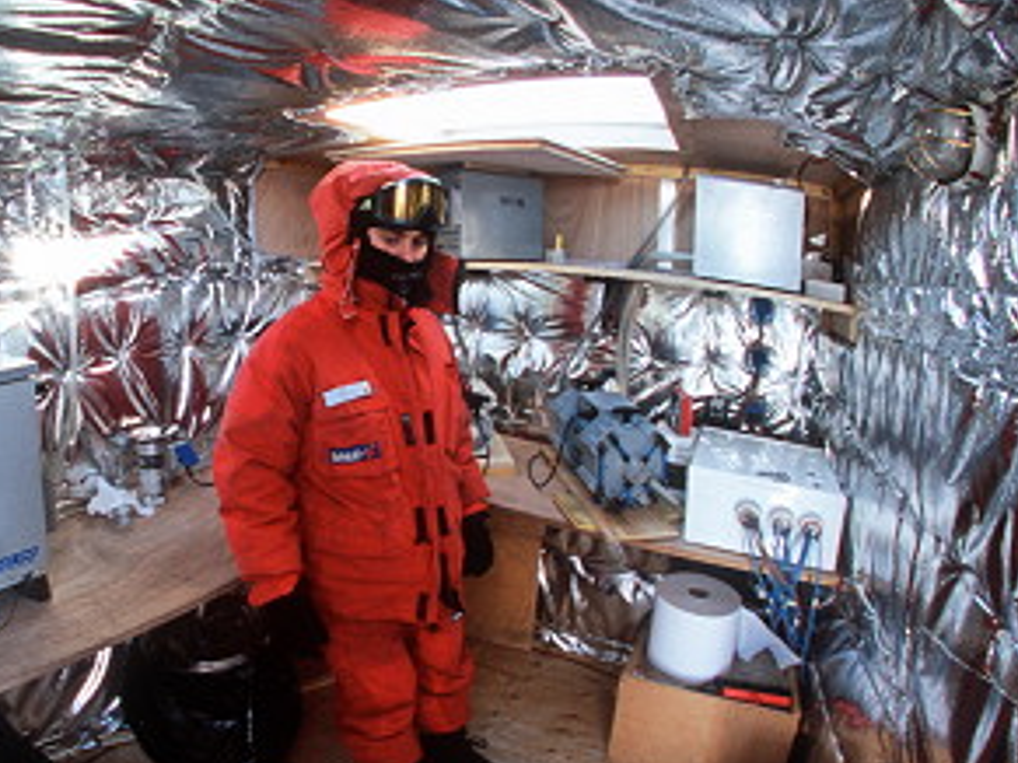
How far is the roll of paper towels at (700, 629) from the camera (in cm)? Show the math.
Edges: (694, 573), (694, 687)
Physical size: about 31.9 cm
Apparent size = 687 - 573 = 114 px
Focal length: about 780 px
Depth = focal length * physical size / apparent size = 780 * 31.9 / 114 = 218.3 cm
